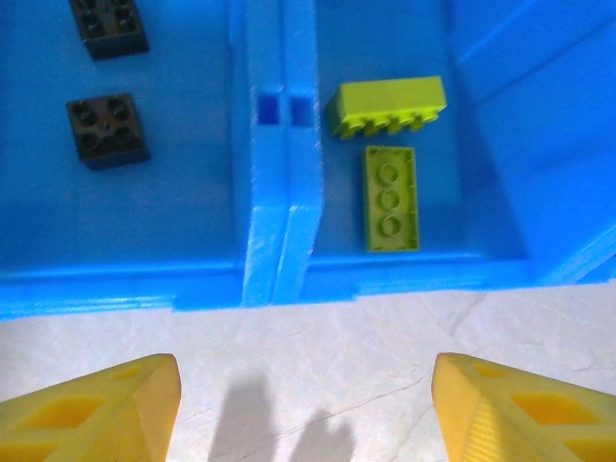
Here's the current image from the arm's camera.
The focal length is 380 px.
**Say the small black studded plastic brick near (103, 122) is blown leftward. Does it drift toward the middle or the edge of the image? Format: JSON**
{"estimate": "the edge"}

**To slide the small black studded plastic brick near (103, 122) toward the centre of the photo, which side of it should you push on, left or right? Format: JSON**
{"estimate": "left"}

